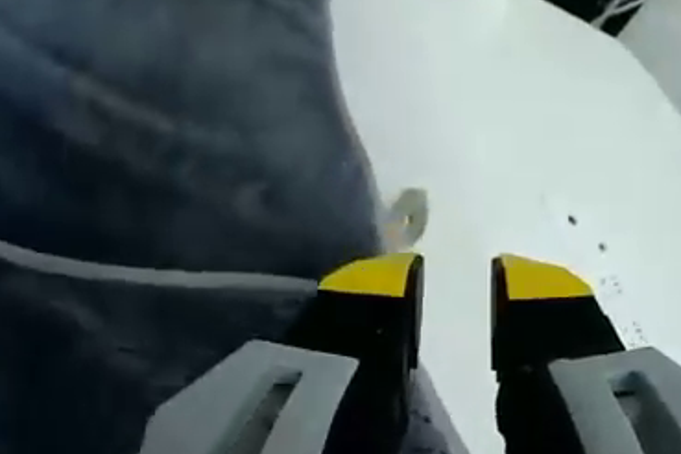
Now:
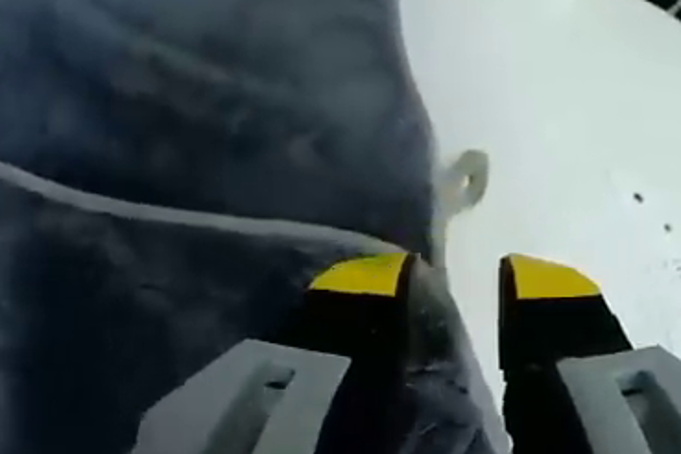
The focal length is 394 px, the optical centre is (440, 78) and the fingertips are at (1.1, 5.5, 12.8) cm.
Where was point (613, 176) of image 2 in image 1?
[549, 200]
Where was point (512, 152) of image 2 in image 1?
[449, 185]
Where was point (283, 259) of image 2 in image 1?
[243, 312]
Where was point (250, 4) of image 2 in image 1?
[188, 39]
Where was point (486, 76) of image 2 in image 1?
[421, 108]
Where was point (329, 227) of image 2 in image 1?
[281, 277]
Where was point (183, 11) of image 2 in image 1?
[122, 47]
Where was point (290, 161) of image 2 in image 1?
[239, 212]
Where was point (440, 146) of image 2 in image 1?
[379, 187]
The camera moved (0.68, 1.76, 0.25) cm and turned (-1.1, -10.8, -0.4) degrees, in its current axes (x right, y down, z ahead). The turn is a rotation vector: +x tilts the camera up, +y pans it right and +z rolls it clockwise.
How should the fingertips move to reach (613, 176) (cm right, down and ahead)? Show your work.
In image 1: (549, 200)
Lens distortion: noticeable, but triangulation still works here
Without the rotation = (549, 200) rotated by (1.1, 10.8, 0.4) degrees = (633, 202)
Shift in y = 202 − 176 = 26 px
Pixels from centre = 202 − 78 = 124 px
Depth = (focal length × move down − pixels from centre × move ahead) ÷ shift = (394 × 1.76 − 124 × 0.25) ÷ 26 = (693.44 − 31) ÷ 26 = 662.44 ÷ 26 = 25.5 cm
Right of the camera ≈ 12.3 cm
Down from the camera ≈ 6.9 cm
From the fingertips = (right, down, depth) − fingertips = (12.3, 6.9, 25.5) − (1.1, 5.5, 12.8) = (11.2, 1.4, 12.7) cm
Is that point where the fingertips would close? no
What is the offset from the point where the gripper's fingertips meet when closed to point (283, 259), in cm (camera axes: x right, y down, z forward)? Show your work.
In image 1: (243, 312)
Lens distortion: too large to triangulate
Estimated depth ≈ 12.5 cm
Right of the camera ≈ -5.8 cm
Down from the camera ≈ 6.6 cm
From the fingertips = (right, down, depth) − fingertips = (-5.8, 6.6, 12.5) − (1.1, 5.5, 12.8) = (-6.9, 1.1, -0.3) cm
Is that point where the fingertips would close? no
